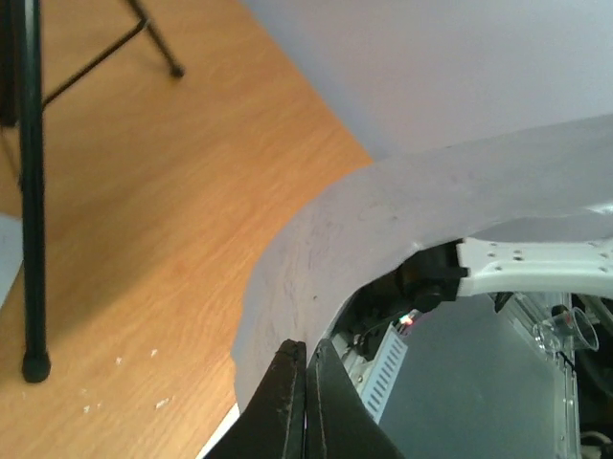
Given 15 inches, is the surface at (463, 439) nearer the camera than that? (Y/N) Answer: N.
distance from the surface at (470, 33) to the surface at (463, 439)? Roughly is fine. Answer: Around 25 inches, point to point.
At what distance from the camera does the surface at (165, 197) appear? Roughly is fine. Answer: Roughly 17 inches.
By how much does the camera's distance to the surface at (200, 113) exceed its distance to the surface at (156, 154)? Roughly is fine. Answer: 3 inches farther.
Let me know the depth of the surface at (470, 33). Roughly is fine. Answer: I'd say 24 inches.
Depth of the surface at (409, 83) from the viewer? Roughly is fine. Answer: The depth is 27 inches.
